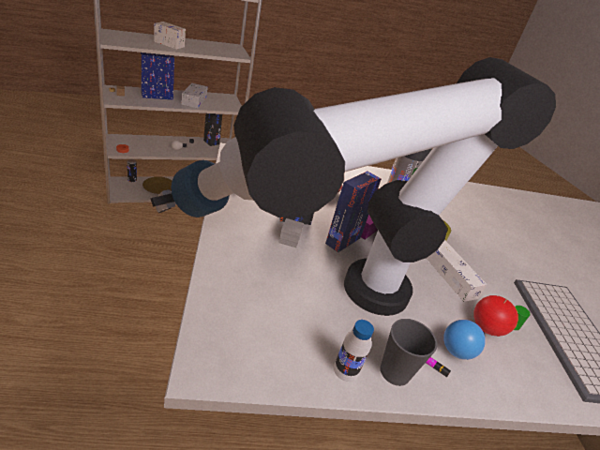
Measured point to point, the keyboard near <566, 334> and the spot at pixel <422, 275> are 301 mm apart.
Measured point to point, the bottle near <353, 351> and the cube near <291, 232> are 340 mm apart.
Measured point to point, the spot at pixel <194, 103> and the box near <352, 210> are 1656 mm apart.
